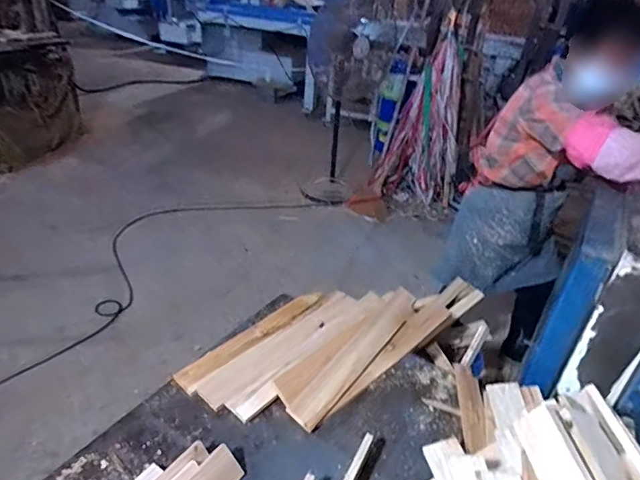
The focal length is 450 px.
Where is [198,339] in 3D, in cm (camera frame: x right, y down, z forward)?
(-52.3, 43.5, 195.8)

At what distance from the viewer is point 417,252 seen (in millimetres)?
2589

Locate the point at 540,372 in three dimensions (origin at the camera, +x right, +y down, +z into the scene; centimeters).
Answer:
(47.0, 28.4, 93.9)

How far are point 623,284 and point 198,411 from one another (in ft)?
2.770

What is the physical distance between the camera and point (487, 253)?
148.0 centimetres

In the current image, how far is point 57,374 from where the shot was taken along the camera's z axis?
1.771 m

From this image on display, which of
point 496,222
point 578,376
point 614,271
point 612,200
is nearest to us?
point 614,271

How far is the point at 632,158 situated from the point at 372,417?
0.824m

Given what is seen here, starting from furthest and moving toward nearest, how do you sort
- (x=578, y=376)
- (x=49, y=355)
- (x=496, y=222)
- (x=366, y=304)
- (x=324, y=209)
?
1. (x=324, y=209)
2. (x=49, y=355)
3. (x=496, y=222)
4. (x=366, y=304)
5. (x=578, y=376)

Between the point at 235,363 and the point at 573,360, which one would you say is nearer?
the point at 573,360

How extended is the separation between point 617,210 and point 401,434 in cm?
65.9

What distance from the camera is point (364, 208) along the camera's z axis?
2892 mm

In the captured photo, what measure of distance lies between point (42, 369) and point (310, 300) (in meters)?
1.231

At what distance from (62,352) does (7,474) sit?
0.492 metres

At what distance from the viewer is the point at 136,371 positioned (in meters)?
1.819

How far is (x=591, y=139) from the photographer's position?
1.037 m

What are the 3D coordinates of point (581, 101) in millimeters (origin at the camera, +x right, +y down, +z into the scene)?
(743, -392, 1257)

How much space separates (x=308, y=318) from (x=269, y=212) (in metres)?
1.748

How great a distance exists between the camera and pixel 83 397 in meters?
1.724

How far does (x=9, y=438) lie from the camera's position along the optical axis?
61.22 inches

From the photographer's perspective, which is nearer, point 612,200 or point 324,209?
point 612,200

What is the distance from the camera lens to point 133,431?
0.899 m
